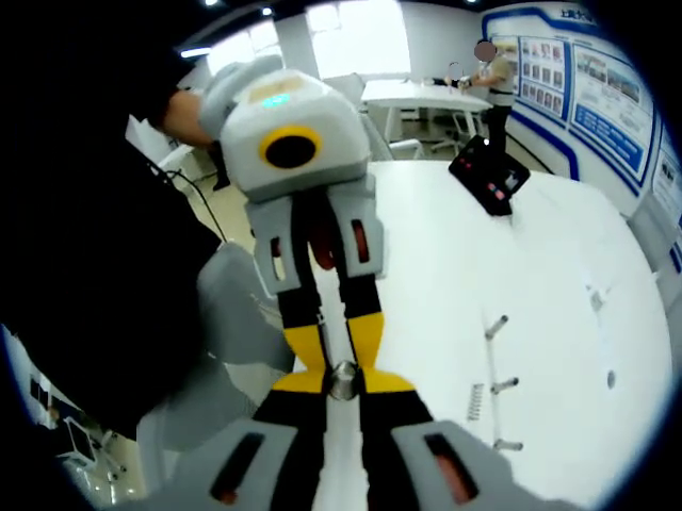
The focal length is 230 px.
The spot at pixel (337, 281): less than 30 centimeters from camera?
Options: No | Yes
No
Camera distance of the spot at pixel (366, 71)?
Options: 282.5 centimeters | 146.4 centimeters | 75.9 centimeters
282.5 centimeters
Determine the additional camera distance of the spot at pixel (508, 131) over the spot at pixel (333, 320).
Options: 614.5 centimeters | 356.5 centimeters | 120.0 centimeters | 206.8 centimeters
206.8 centimeters
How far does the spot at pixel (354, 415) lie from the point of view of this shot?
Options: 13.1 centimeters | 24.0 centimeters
24.0 centimeters
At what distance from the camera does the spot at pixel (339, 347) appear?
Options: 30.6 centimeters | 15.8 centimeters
30.6 centimeters
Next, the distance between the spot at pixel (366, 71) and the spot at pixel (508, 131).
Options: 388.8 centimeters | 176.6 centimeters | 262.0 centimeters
262.0 centimeters
